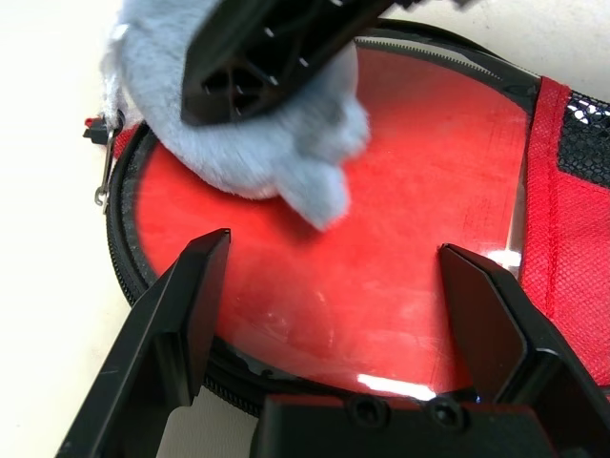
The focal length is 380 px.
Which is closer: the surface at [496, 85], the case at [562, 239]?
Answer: The case at [562, 239].
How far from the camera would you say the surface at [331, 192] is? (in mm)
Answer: 126mm.
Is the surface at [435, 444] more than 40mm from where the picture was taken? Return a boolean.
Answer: True
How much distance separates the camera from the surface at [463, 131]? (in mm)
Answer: 159mm.
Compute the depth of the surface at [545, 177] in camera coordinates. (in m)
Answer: 0.148m.
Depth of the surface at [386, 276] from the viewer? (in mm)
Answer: 126mm.
